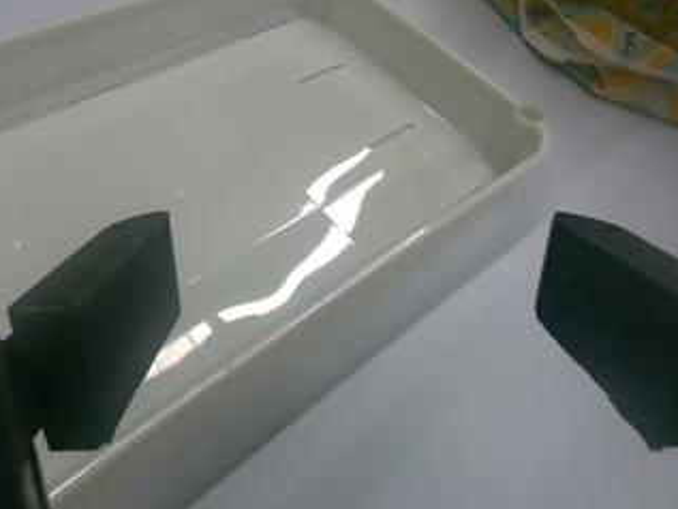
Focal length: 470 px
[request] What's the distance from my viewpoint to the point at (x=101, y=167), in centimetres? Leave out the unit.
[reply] 22.8
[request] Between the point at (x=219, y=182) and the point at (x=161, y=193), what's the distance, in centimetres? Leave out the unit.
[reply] 2.8
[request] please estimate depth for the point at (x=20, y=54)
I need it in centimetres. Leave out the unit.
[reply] 22.3
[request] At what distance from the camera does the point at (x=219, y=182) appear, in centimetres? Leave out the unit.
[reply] 23.2
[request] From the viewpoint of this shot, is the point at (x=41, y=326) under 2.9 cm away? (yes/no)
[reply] No
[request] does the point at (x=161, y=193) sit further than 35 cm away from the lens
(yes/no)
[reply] No
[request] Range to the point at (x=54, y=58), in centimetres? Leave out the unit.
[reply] 23.4
